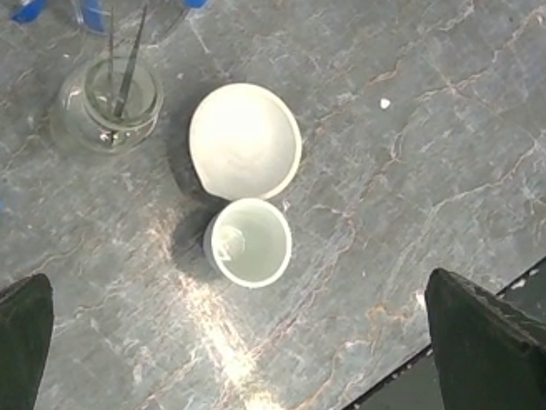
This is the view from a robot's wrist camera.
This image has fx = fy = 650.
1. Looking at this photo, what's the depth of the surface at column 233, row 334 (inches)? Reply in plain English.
The depth is 14.4 in.
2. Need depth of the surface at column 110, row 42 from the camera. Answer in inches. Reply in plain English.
Maybe 13.4 in.
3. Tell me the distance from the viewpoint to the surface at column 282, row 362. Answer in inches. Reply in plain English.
It's about 14.9 in away.
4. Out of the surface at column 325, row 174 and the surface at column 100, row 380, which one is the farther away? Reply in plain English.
Looks like the surface at column 325, row 174.
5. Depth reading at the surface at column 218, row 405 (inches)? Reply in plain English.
Estimated at 14.2 in.
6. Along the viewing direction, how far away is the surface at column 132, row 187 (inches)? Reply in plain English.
Looks like 13.8 in.
